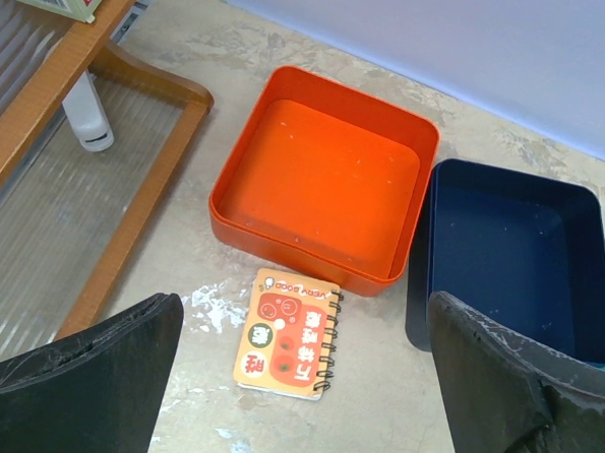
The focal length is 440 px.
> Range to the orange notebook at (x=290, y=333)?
Around 396 mm.
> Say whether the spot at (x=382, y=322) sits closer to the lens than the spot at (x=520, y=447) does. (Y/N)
N
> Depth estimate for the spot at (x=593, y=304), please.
Looks like 417 mm.
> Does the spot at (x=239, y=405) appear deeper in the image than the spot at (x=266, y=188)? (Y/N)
N
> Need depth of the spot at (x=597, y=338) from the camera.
I'd estimate 404 mm.
